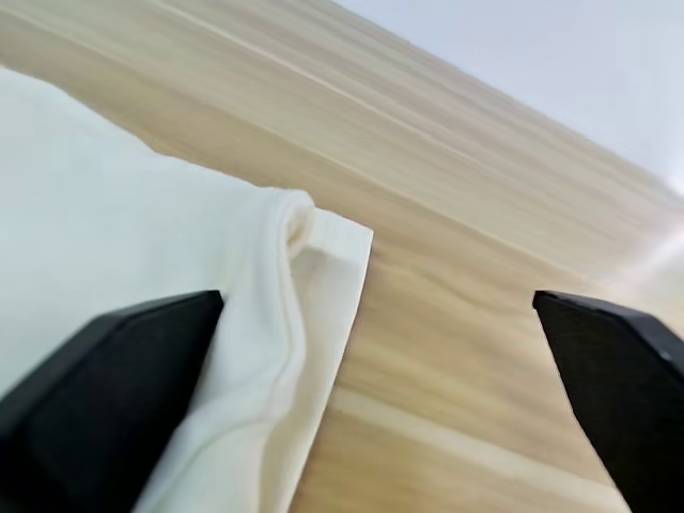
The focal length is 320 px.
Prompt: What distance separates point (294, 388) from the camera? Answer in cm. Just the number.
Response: 9

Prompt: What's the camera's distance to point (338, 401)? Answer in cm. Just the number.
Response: 10

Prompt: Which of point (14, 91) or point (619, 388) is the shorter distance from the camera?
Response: point (619, 388)

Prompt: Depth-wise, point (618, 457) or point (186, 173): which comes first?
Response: point (618, 457)

